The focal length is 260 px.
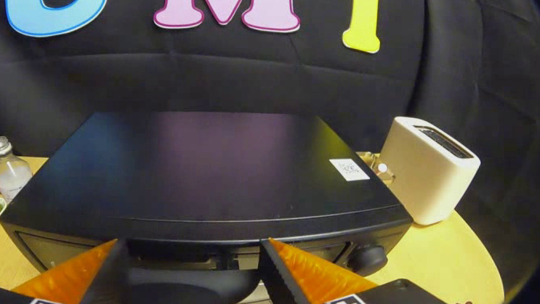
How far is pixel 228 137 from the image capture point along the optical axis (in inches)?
10.68

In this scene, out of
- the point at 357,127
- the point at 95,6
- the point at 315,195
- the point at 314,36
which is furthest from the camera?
the point at 357,127

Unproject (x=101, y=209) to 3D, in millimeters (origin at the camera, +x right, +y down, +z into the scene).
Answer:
(-113, 48, 150)

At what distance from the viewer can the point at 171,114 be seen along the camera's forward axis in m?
0.305

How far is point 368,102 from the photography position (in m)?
0.782

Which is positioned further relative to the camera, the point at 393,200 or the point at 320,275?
the point at 393,200

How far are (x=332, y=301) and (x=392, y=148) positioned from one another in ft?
1.679

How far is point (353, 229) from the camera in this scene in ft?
0.590

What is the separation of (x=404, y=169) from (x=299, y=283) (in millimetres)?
466

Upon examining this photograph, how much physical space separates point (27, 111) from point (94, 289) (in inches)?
26.92

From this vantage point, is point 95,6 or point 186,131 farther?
point 95,6

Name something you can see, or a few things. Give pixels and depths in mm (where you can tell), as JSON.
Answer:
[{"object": "white toaster", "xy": [429, 168]}, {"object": "black toaster oven", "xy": [199, 176], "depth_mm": 206}]

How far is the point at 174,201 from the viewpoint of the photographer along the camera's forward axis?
0.573 ft

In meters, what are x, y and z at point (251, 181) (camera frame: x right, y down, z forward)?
(-0.015, 0.027, 0.211)

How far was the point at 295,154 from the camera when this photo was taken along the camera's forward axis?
26.0 cm

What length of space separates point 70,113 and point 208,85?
0.364 m

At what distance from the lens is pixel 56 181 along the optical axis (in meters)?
0.161

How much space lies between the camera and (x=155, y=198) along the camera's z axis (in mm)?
173
